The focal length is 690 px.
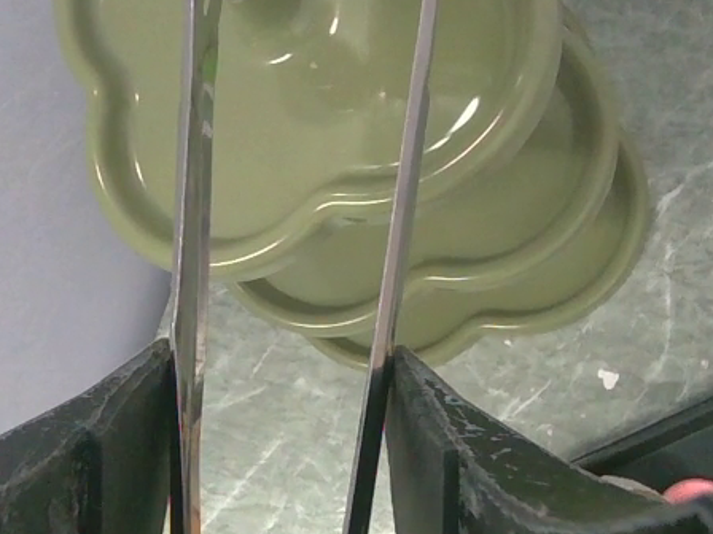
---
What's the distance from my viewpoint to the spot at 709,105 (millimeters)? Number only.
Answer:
435
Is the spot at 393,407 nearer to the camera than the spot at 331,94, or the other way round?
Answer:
spot at 393,407
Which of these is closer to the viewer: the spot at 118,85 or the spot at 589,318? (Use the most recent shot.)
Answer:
spot at 118,85
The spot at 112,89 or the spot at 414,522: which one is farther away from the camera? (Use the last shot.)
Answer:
spot at 112,89
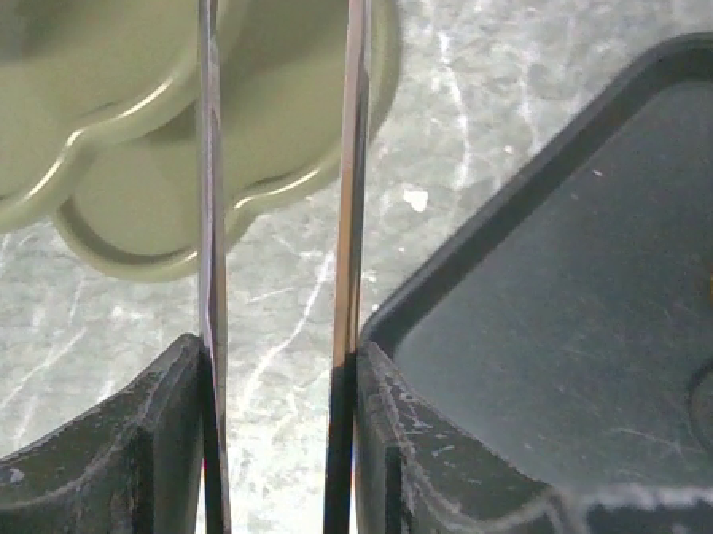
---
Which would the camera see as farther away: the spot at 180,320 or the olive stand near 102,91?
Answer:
spot at 180,320
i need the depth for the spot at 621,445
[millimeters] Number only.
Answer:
329
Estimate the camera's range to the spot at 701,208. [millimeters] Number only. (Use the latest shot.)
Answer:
324
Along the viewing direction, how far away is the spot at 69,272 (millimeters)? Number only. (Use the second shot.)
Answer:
448
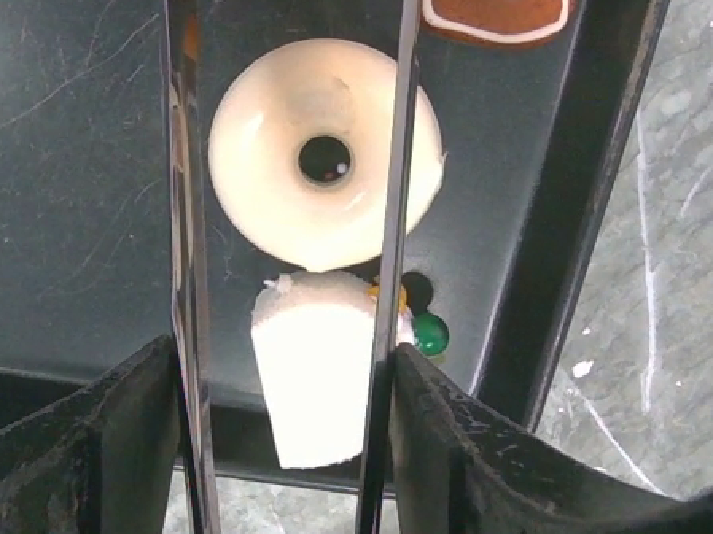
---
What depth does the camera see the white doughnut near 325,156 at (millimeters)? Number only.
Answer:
207
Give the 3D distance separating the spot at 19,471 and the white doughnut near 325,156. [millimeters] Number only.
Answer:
147
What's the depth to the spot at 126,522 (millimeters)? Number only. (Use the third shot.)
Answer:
104
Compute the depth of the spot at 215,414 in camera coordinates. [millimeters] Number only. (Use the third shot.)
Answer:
252
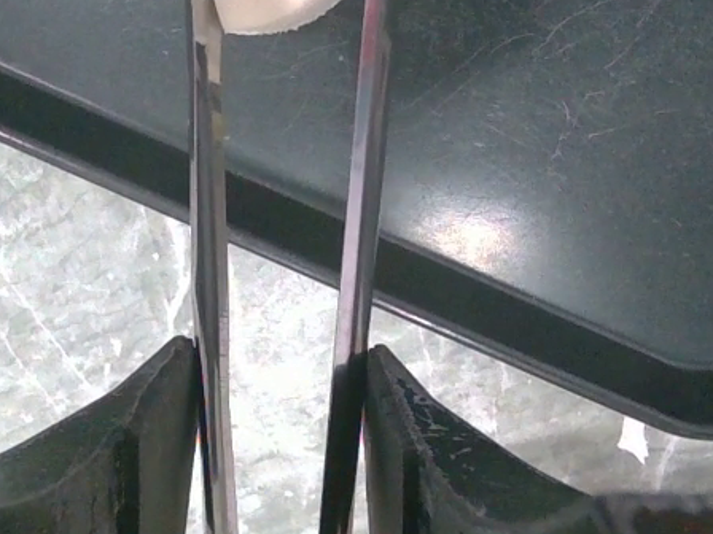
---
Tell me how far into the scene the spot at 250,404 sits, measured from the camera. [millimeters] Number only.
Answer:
292
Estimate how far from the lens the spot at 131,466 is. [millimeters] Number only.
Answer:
79
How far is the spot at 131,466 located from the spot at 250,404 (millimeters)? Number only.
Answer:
217
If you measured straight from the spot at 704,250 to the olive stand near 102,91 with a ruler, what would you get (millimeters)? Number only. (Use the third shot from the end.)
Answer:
274
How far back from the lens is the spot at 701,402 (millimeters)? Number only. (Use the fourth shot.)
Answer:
249
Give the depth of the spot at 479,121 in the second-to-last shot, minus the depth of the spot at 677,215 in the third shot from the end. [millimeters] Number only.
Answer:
-100
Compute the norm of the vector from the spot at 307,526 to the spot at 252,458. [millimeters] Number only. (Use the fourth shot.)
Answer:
45
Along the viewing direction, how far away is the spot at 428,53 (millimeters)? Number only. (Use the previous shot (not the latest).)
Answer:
218
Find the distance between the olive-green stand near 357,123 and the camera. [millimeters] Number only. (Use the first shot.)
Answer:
234
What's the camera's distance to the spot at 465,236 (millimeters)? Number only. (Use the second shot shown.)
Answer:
335
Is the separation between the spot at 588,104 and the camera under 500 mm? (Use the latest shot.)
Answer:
Yes.
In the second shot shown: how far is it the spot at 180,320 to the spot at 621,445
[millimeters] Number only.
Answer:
253
